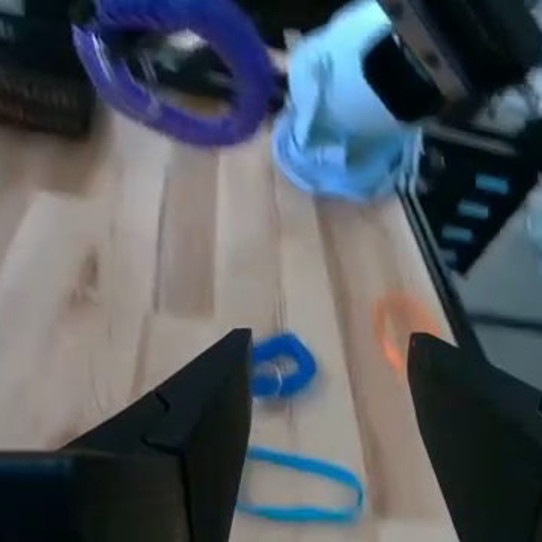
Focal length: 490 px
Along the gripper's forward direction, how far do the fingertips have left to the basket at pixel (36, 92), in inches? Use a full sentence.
Measured along the approach axis, the fingertips are short of the basket at pixel (36, 92) by 12.1 inches.

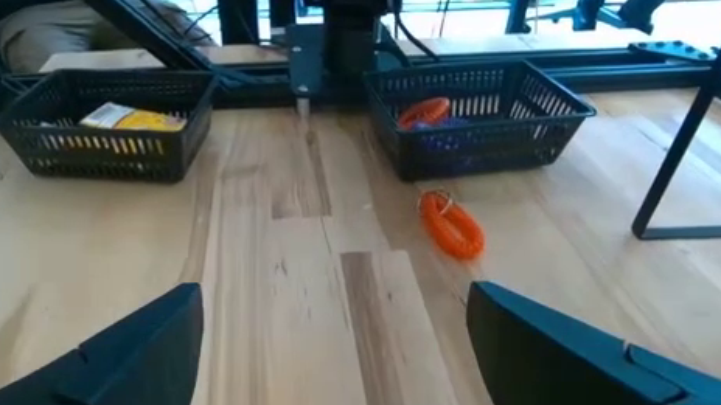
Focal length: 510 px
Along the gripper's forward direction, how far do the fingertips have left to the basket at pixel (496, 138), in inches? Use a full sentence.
Measured along the approach axis, the fingertips are short of the basket at pixel (496, 138) by 10.8 inches.

